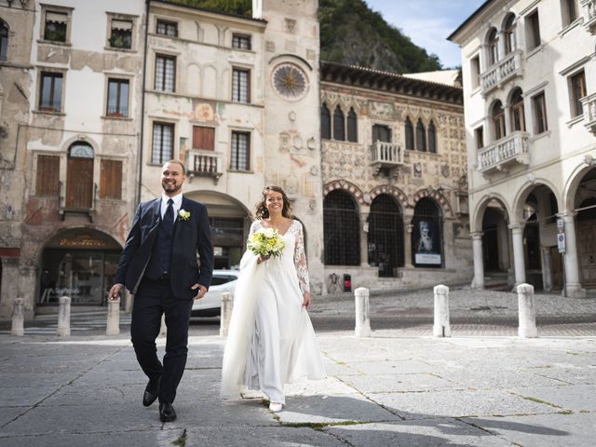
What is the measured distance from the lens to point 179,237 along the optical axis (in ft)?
13.3

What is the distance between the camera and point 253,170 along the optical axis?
24328 millimetres

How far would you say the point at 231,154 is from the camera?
24.4 metres

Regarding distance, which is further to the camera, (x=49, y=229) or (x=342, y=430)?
(x=49, y=229)

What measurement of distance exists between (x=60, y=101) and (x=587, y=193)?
23.1 m

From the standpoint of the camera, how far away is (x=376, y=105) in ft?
92.6

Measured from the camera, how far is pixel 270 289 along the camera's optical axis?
14.9 ft

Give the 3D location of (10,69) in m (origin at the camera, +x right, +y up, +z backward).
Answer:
(-12.28, 6.59, -21.86)

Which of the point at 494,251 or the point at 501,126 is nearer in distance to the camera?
the point at 501,126

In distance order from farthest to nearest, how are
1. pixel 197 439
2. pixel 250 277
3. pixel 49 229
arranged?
pixel 49 229 > pixel 250 277 > pixel 197 439

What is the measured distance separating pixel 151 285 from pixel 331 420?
1700mm

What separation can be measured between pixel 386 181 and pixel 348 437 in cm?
2544

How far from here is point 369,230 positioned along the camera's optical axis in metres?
27.3

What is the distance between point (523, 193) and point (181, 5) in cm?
1741

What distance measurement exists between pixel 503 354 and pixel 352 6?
43.5 meters

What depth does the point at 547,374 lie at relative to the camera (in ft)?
18.1

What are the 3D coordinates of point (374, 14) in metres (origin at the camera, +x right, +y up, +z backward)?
(7.04, 19.15, -46.84)

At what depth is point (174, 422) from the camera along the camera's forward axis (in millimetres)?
3588

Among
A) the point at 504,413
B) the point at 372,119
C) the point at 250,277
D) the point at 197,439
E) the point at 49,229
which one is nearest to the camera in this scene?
the point at 197,439

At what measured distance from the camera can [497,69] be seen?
2253 centimetres

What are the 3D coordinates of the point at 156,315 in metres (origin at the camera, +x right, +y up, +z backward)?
(-1.10, -0.72, -4.00)

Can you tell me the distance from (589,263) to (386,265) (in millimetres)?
9573

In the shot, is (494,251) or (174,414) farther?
(494,251)
